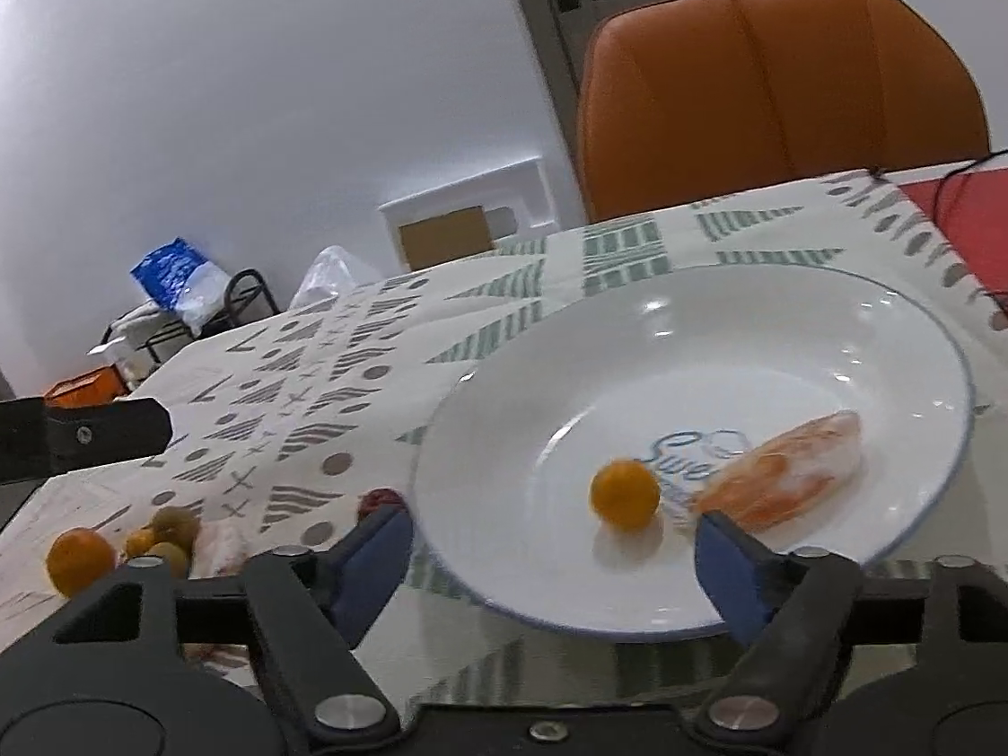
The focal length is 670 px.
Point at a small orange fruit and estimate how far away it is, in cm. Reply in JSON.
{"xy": [626, 488], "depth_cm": 22.9}
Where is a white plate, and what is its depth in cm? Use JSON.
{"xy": [676, 371], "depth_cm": 30.7}
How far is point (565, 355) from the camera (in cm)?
31.5
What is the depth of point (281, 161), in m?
1.758
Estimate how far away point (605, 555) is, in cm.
23.0
